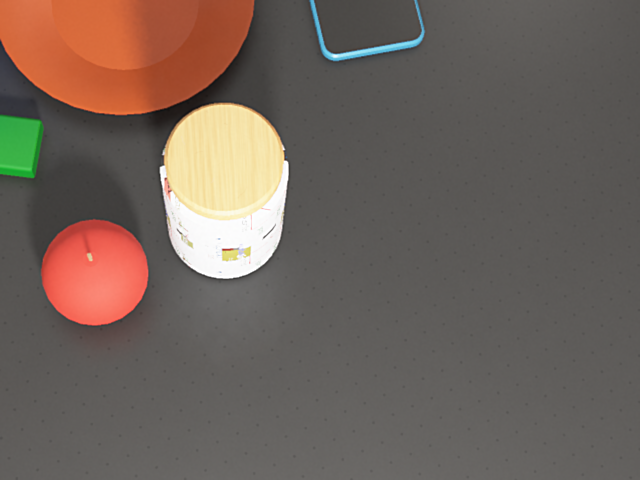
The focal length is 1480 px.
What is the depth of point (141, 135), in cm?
102.9
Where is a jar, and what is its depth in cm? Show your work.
Pixel: (224, 189)
Edges: (163, 190), (285, 190)
Size in pixels = 285 - 163 = 122 px
Real size ≈ 7.4 cm
Distance = focal length * real size / size in pixels = 1480 * 7.4 / 122 = 89.8 cm
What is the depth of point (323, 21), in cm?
105.2
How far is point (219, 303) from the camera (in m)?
1.00
